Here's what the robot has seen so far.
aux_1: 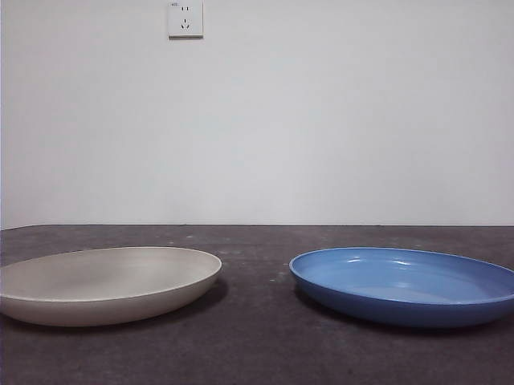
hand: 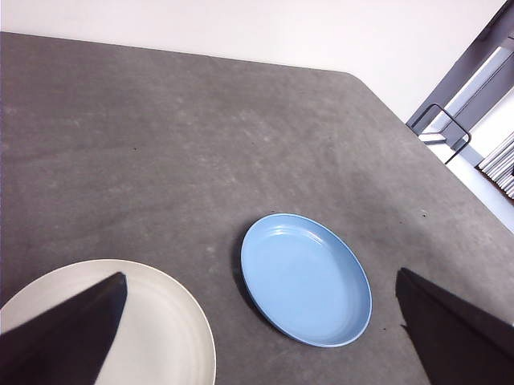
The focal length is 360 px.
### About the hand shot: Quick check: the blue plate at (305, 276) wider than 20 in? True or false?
false

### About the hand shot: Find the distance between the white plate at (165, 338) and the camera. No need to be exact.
15 in

